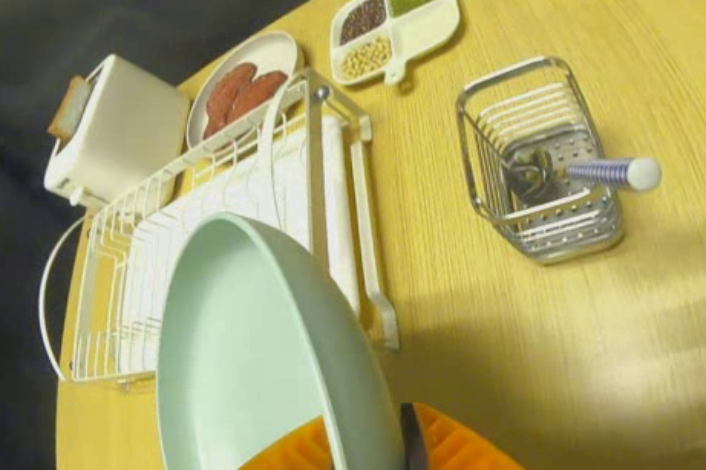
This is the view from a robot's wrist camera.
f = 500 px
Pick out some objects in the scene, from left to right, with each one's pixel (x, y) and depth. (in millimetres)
1. white toaster: [129, 124], 594 mm
2. plate of sausages: [254, 71], 639 mm
3. white divided plate: [274, 51], 622 mm
4. white dish rack: [297, 166], 480 mm
5. metal wire basket: [515, 112], 378 mm
6. purple white handled utensil: [532, 176], 331 mm

